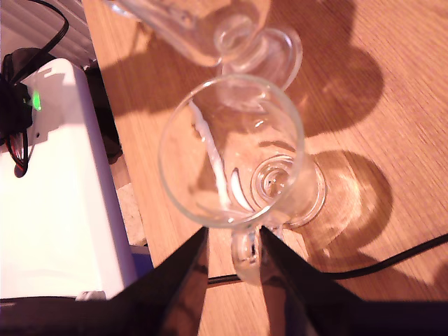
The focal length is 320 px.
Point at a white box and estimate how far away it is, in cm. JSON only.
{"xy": [64, 182], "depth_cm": 30.6}
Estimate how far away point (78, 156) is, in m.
0.308
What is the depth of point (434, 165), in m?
0.196
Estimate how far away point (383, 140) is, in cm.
21.0
